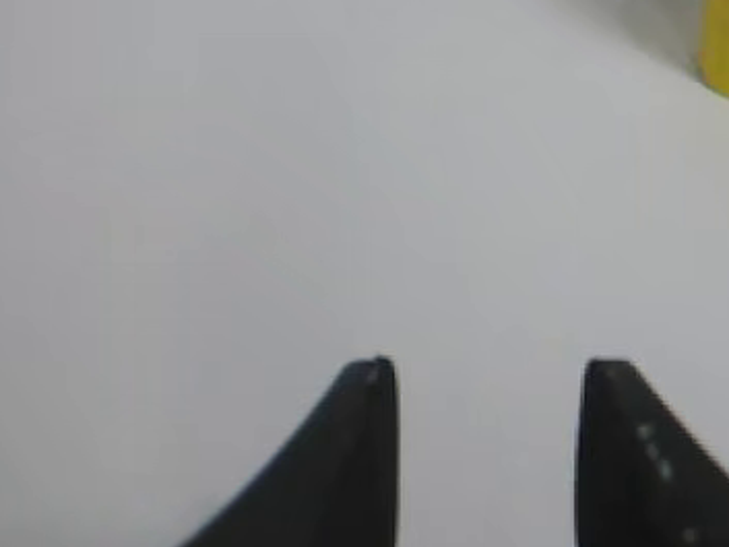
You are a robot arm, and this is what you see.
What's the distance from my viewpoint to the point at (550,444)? Somewhere near 37.2 cm.
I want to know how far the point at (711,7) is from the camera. It's about 43.1 cm away.
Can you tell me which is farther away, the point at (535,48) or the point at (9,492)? The point at (535,48), it's more distant.
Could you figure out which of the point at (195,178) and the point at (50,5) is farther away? The point at (50,5) is further.
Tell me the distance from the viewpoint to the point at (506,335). About 39.9 cm.
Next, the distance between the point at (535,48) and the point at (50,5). Straight line: 24.8 cm.
